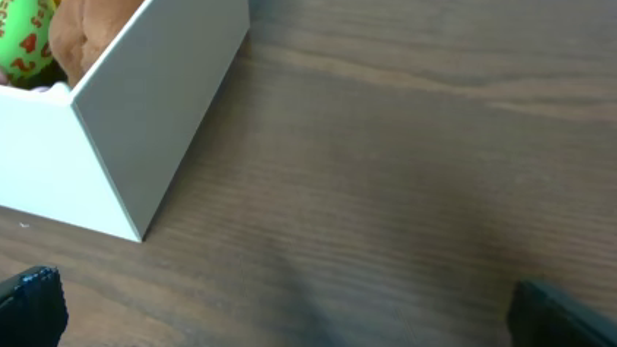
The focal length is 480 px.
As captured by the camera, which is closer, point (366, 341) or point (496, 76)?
point (366, 341)

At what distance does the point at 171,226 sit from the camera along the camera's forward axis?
9.73 inches

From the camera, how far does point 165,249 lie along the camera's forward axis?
0.239 meters

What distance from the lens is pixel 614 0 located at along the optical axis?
382 mm

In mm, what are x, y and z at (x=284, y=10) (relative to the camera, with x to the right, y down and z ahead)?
(-19, -127, 361)

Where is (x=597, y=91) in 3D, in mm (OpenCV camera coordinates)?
(190, -55, 319)

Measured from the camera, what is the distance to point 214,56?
284mm

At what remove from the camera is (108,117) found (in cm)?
18.3

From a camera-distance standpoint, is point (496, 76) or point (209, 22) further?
point (496, 76)

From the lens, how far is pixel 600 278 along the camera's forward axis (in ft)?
0.787

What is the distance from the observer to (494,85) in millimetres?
318

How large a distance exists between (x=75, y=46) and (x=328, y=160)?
151mm

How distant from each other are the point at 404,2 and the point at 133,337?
30.4 centimetres

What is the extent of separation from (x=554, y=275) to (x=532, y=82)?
141mm

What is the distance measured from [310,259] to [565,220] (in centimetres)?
13.6

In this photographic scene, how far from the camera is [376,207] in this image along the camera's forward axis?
0.259 meters

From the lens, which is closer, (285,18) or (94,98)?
(94,98)

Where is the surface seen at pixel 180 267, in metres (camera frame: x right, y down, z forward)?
(-0.063, 0.046, 0.234)

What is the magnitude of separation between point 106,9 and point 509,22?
0.288 meters

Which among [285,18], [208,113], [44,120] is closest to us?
[44,120]

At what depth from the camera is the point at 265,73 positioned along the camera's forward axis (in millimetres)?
318

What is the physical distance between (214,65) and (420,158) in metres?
0.136

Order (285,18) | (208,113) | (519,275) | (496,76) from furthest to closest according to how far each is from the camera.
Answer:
(285,18)
(496,76)
(208,113)
(519,275)
